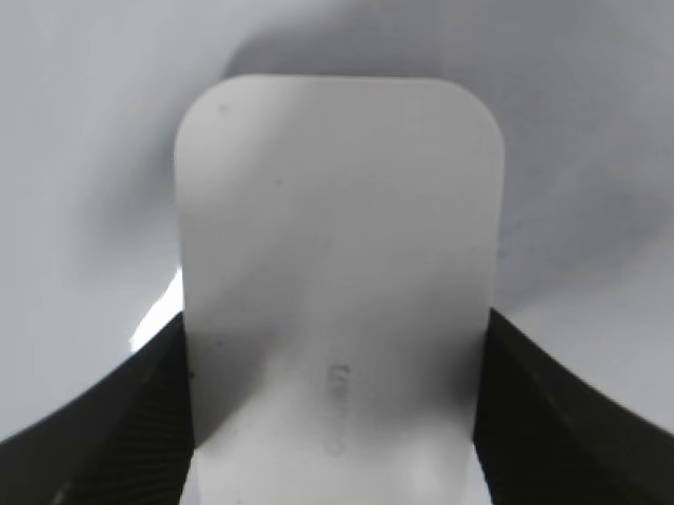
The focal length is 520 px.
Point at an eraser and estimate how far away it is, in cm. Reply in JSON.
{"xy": [337, 242], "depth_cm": 10.1}
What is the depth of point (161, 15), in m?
0.13
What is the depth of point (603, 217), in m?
0.15
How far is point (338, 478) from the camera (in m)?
0.12
